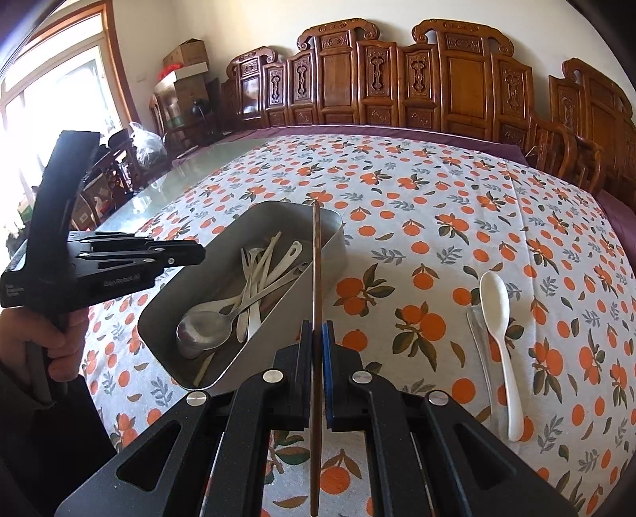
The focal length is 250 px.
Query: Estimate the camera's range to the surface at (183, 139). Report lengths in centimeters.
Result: 144.5
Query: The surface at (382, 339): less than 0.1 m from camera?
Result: No.
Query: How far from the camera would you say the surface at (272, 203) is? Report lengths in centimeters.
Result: 27.9
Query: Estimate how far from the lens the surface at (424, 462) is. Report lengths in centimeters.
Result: 5.2
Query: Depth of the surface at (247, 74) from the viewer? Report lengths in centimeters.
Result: 132.4
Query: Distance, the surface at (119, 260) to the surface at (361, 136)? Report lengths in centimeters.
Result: 65.7
